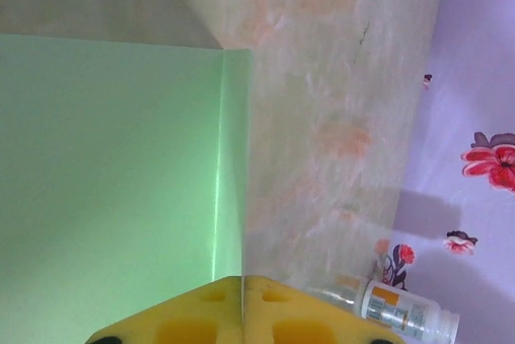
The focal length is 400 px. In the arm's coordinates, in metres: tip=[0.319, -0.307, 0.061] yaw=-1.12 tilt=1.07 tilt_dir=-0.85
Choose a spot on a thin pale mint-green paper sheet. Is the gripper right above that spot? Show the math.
Thin pale mint-green paper sheet: at (89, 158)
Where the gripper would land: (109, 227)
Error right in the picture ≈ -0.005 m
Error up in the picture ≈ 0.024 m
Picture right, in the arm's axes = (cos(yaw), sin(yaw)) = (cos(-1.12), sin(-1.12)) = (0.436, -0.900)
Picture up, in the arm's axes = (-sin(yaw), cos(yaw)) = (0.900, 0.436)
Move = error right * picture right + error up * picture up = -0.005 * (0.436, -0.900) + 0.024 * (0.900, 0.436) = (0.019, 0.015) m
Goal = tip + move = (0.319, -0.307) + (0.019, 0.015) = (0.338, -0.292) m
Length of the move = sqrt(0.019^2 + 0.015^2) = 0.024 m
Lined up (within 0.02 m)? 0.024 >= 0.02, so no
